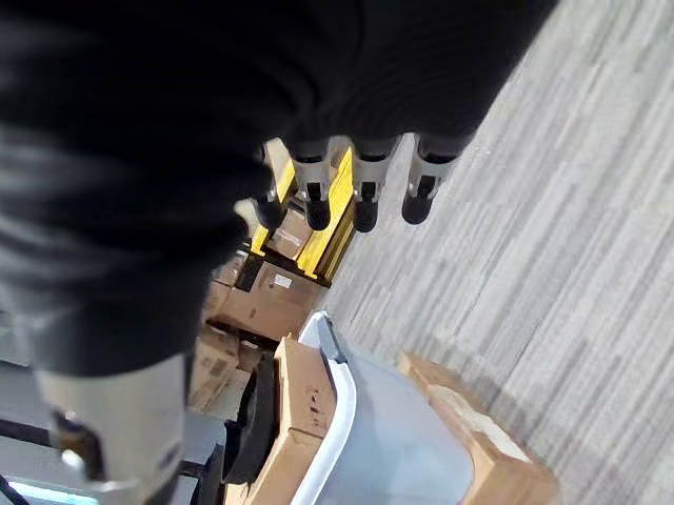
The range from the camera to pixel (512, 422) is twenty-seven inches.
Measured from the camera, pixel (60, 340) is three inches away.
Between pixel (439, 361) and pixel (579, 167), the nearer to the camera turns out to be pixel (579, 167).
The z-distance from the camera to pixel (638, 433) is twenty inches.
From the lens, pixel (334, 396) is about twenty-three inches away.
